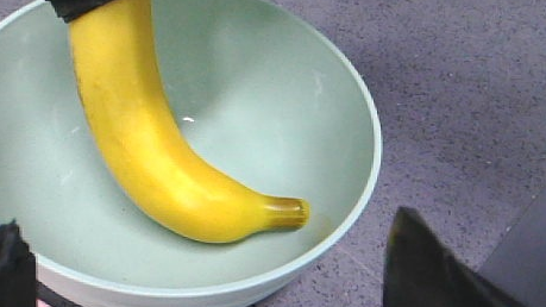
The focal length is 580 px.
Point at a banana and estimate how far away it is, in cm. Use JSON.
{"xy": [174, 186], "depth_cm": 28.4}
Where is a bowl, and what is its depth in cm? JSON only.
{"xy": [271, 105], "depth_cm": 34.3}
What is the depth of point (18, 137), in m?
0.304
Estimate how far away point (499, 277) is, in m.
0.345
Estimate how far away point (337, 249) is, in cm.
34.0
